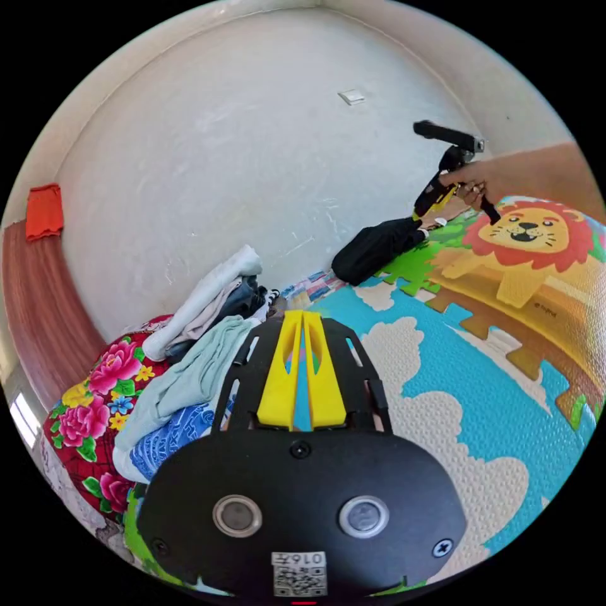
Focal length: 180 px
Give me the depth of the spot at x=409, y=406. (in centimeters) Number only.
14.9
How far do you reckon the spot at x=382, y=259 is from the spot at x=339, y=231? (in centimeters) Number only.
39.8
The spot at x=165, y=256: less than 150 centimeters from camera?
Yes.
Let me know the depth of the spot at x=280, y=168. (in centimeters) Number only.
63.9
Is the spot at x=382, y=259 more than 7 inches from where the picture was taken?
Yes.
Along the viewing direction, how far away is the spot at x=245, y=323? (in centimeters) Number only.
33.9
